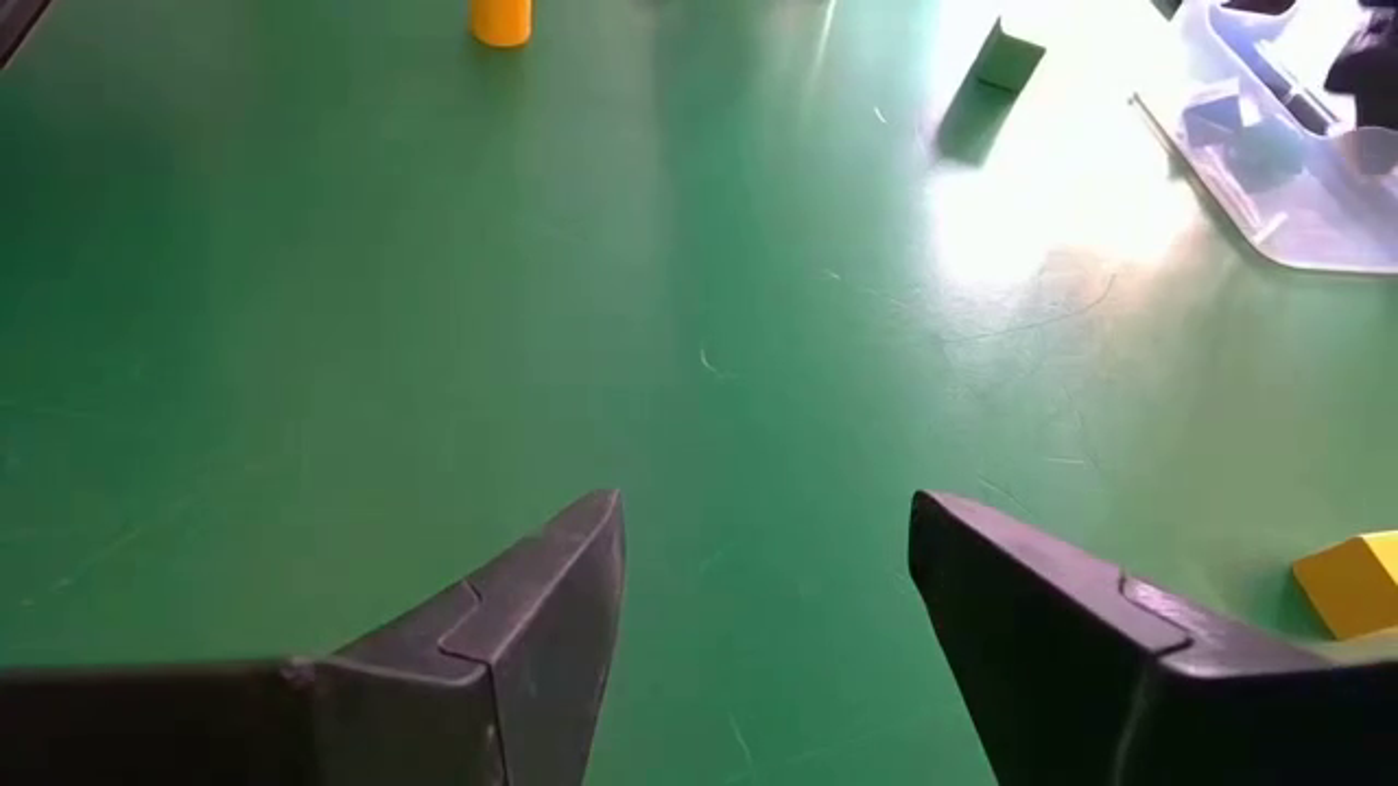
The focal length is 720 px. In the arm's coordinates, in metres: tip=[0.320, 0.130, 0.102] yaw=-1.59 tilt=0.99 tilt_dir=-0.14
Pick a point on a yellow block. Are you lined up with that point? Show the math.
Yellow block: pixel (1346, 575)
Spot straight below the gripper: (677, 696)
Offset right in the picture ≈ 0.242 m
Offset up in the picture ≈ 0.050 m
Picture right, in the arm's axes = (cos(yaw), sin(yaw)) = (cos(-1.59), sin(-1.59)) = (-0.019, -1.000)
Picture up, in the arm's axes = (-sin(yaw), cos(yaw)) = (1.000, -0.019)
Move = offset right × picture right + offset up × picture up = 0.242 × (-0.019, -1.000) + 0.050 × (1.000, -0.019) = (0.045, -0.243) m
Goal = tip + move = (0.320, 0.130) + (0.045, -0.243) = (0.365, -0.113) m
Length of the move = √(0.045² + (-0.243)²) = 0.247 m
Lined up (within 0.02 m)? 0.247 ≥ 0.02, so no
